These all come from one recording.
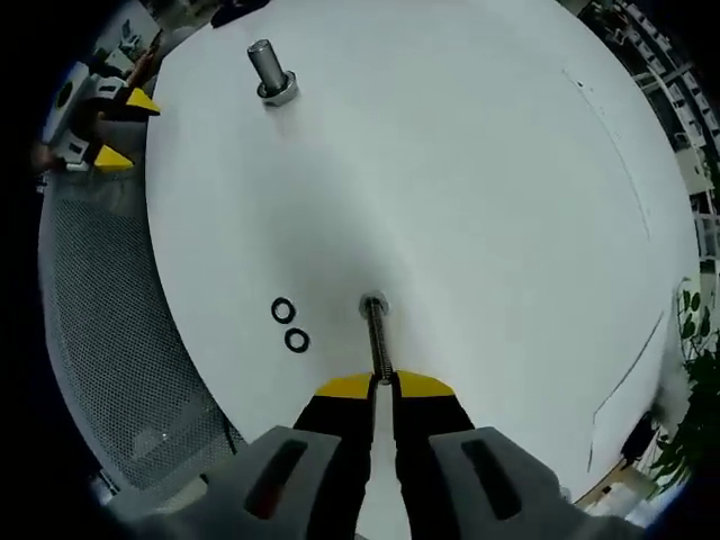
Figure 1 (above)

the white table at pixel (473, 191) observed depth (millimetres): 164
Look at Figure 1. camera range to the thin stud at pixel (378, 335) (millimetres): 148
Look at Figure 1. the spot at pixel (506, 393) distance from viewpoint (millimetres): 162
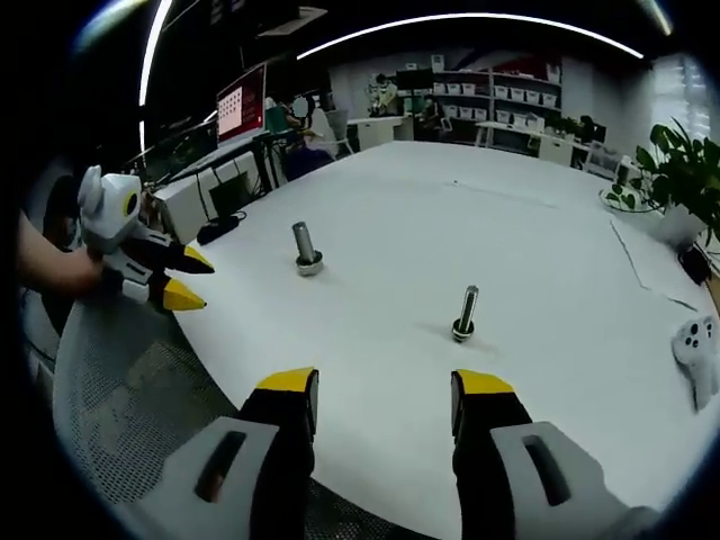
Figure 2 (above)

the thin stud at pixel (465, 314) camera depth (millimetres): 185
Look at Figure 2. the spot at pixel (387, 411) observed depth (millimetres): 160
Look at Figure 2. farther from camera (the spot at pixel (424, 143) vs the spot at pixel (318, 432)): spot at pixel (424, 143)
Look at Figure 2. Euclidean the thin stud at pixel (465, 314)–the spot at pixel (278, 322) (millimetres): 195
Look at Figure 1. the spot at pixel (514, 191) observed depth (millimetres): 165
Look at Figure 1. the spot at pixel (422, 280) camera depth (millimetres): 163
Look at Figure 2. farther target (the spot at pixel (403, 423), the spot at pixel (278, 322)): spot at pixel (278, 322)
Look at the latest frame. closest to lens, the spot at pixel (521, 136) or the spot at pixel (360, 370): spot at pixel (360, 370)
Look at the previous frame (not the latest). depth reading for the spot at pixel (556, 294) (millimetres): 164
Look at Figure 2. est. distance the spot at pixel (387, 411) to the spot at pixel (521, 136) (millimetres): 5266
